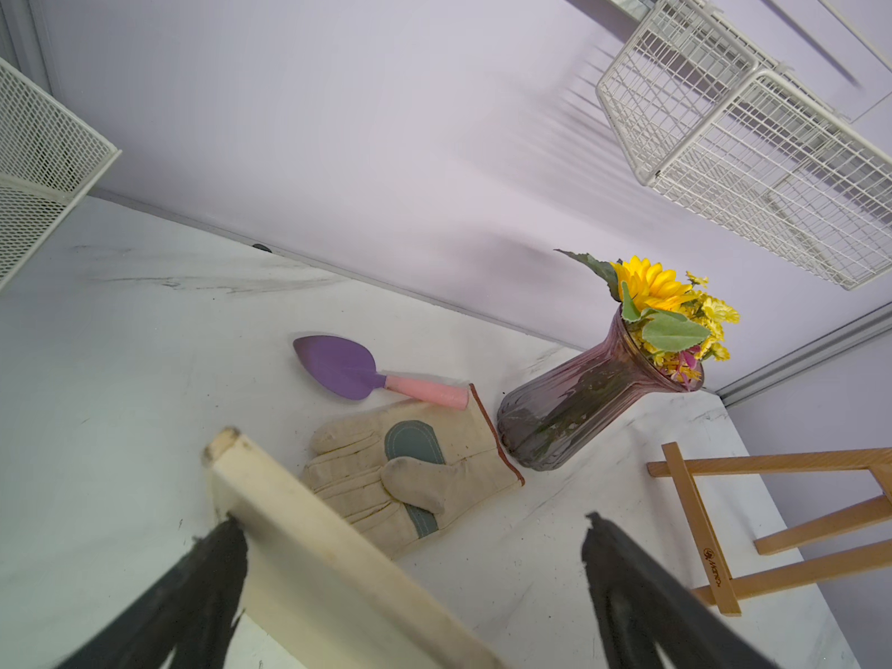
Centering the tool tip on the trowel at (352, 370) calls for a sideways translation of 3.2 inches left.
The along-axis distance from the fingertips to the trowel at (352, 370) works out to 12.1 inches.
